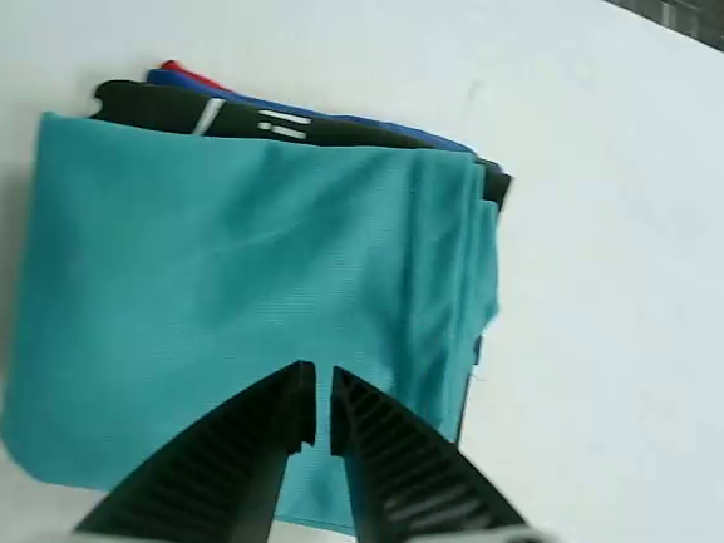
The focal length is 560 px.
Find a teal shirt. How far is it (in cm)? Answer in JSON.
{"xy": [234, 275], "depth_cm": 19.9}
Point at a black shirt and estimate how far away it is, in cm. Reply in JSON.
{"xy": [147, 107], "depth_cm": 21.6}
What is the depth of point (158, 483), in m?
0.092
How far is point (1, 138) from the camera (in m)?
0.236
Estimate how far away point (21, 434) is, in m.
0.186
